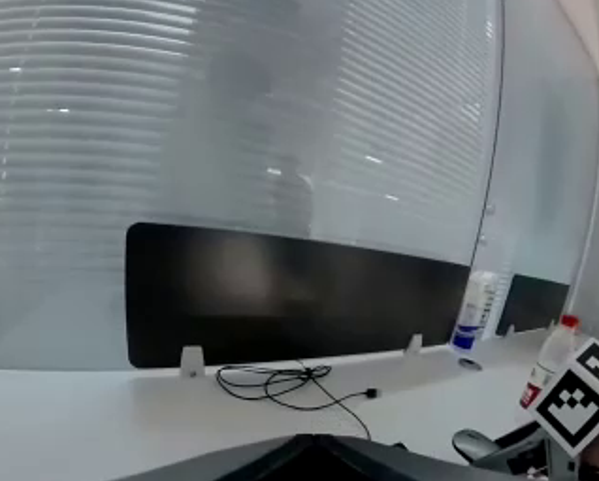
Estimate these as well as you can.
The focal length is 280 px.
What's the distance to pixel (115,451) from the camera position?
25 centimeters
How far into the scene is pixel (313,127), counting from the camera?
53 centimeters
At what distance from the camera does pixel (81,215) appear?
40 centimeters
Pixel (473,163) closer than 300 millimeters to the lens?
no
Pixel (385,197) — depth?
61 centimeters
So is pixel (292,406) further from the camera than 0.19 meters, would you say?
yes
